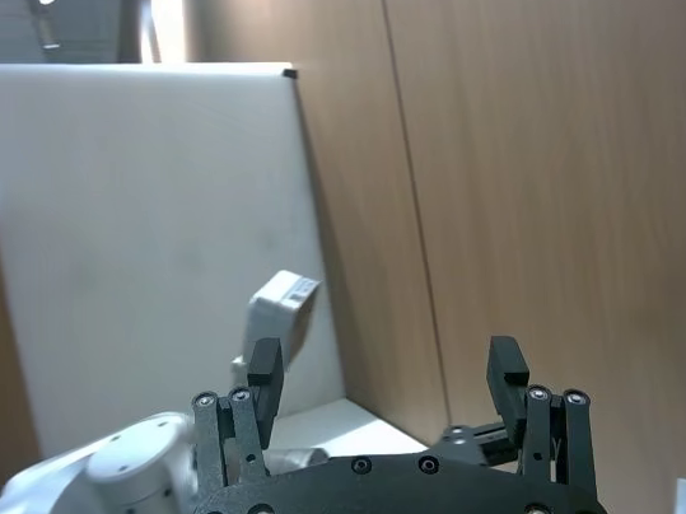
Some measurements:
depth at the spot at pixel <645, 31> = 14.4in
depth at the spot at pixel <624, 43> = 15.0in
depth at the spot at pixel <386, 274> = 31.5in
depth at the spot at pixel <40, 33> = 133.2in
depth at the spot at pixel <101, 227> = 32.3in
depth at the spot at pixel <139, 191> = 33.3in
